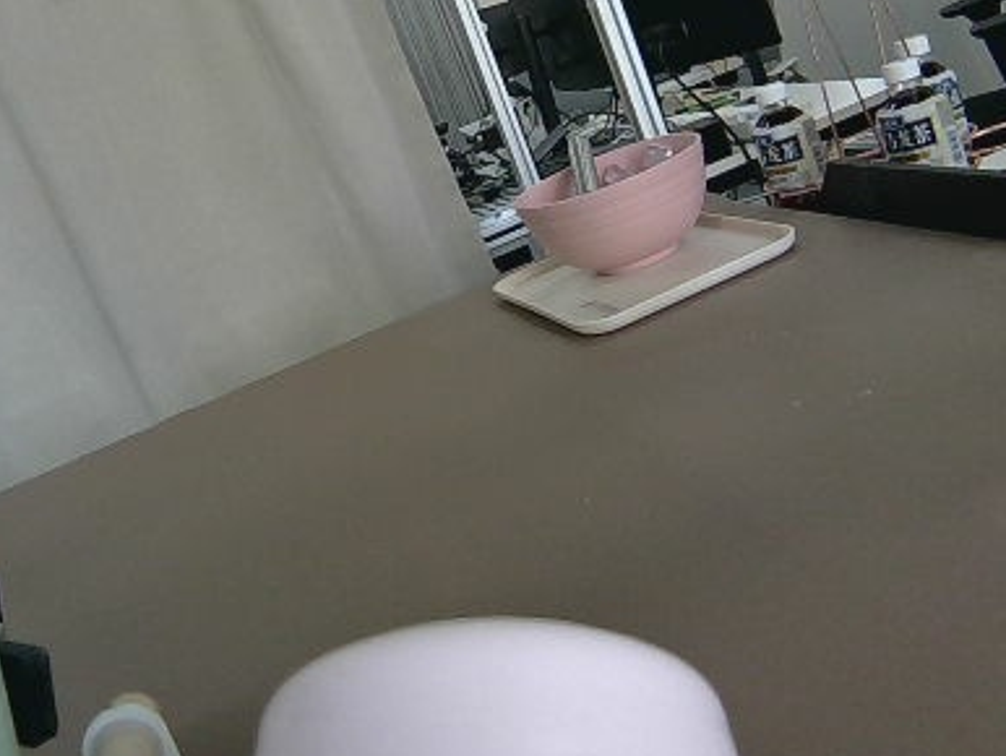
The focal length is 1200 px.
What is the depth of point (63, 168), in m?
1.861
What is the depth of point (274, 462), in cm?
103.2
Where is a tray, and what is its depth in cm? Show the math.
Pixel: (720, 246)
Edges: (528, 308), (794, 234)
Size in pixels = √((794 - 528)² + (308 - 234)²) = 276 px
True size ≈ 25.2 cm
Depth = focal length × true size / size in pixels = 1200 × 25.2 / 276 = 109.6 cm
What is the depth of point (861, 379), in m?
0.739
